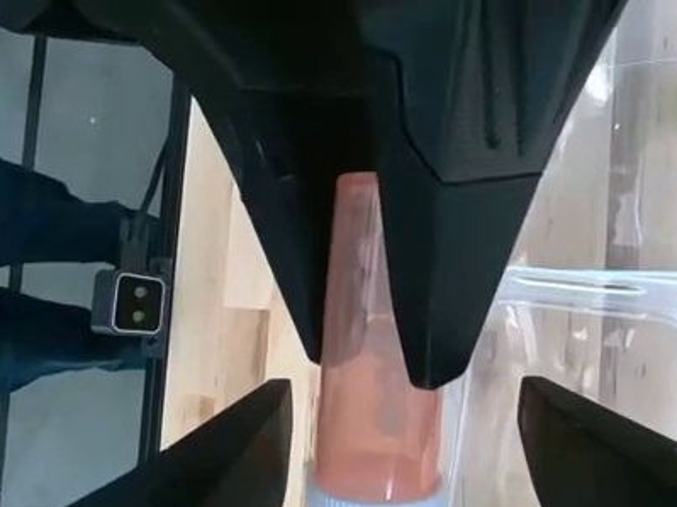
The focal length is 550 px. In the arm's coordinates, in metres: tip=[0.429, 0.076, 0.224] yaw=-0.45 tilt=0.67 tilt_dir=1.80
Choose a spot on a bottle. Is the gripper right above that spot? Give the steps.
Bottle: pixel (374, 477)
Going straight down, the gripper lands at: (413, 397)
Error right in the picture ≈ -0.001 m
Error up in the picture ≈ -0.014 m
Picture right, in the arm's axes = (cos(yaw), sin(yaw)) = (cos(-0.45), sin(-0.45)) = (0.900, -0.435)
Picture up, in the arm's axes = (-sin(yaw), cos(yaw)) = (0.435, 0.900)
Move = error right × picture right + error up × picture up = -0.001 × (0.900, -0.435) + (-0.014) × (0.435, 0.900) = (-0.007, -0.012) m
Target = tip + move = (0.429, 0.076) + (-0.007, -0.012) = (0.422, 0.064) m
Length of the move = √((-0.007)² + (-0.012)²) = 0.014 m
Lined up (within 0.02 m)? 0.014 < 0.02, so yes
